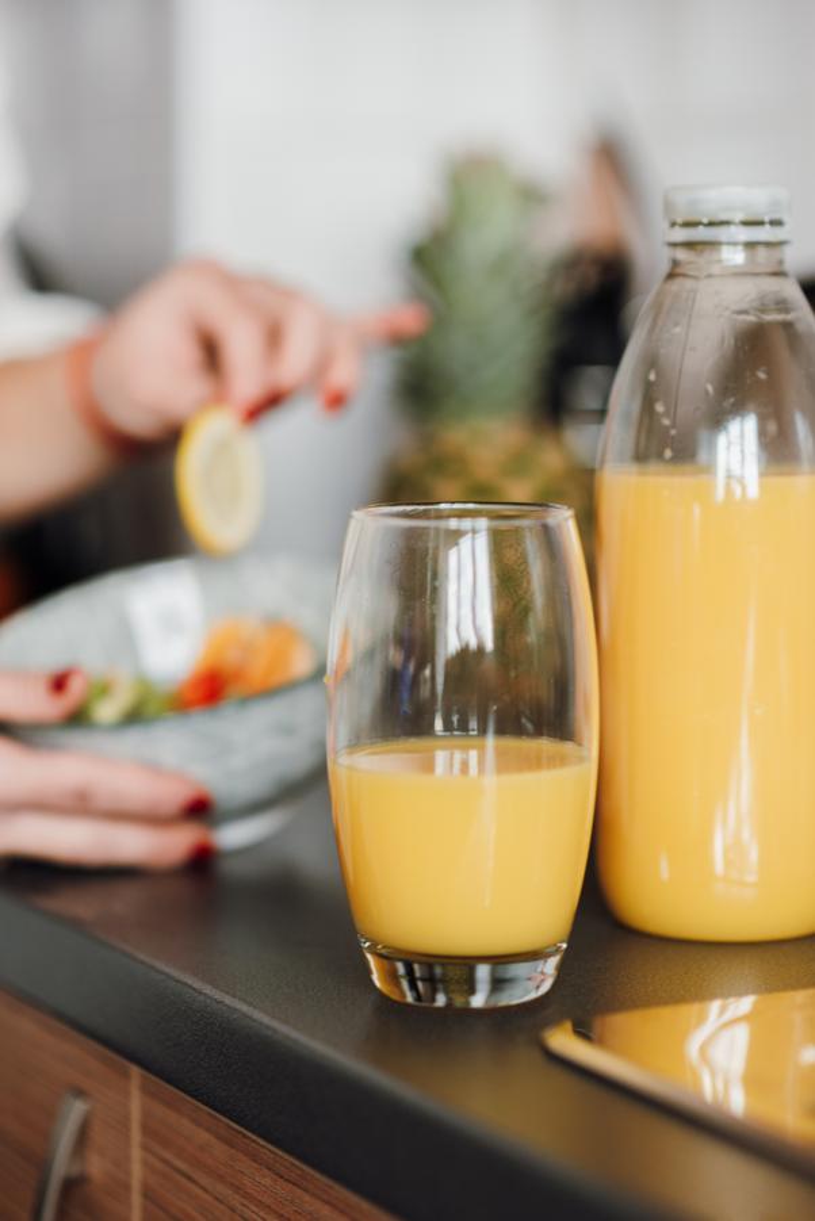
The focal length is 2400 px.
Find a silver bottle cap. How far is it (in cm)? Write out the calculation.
Pixel: (726, 214)
Opposite edges: (665, 214), (788, 214)
Span in pixels = 788 - 665 = 123 px
True span: about 3.3 cm
Depth = focal length * true span / span in pixels = 2400 * 3.3 / 123 = 64.4 cm
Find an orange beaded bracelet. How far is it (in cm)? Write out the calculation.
Pixel: (88, 398)
Opposite edges: (73, 343), (119, 456)
Span in pixels = sqrt((119 - 73)^2 + (456 - 343)^2) = 122 px
True span: about 5.1 cm
Depth = focal length * true span / span in pixels = 2400 * 5.1 / 122 = 100.3 cm
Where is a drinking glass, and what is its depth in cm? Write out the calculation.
Pixel: (460, 747)
Opposite edges: (460, 504), (465, 1007)
Span in pixels = sqrt((465 - 460)^2 + (1007 - 504)^2) = 503 px
True span: about 12.7 cm
Depth = focal length * true span / span in pixels = 2400 * 12.7 / 503 = 60.6 cm
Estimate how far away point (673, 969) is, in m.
0.63
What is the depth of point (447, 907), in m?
0.60
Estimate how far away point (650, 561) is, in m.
0.65
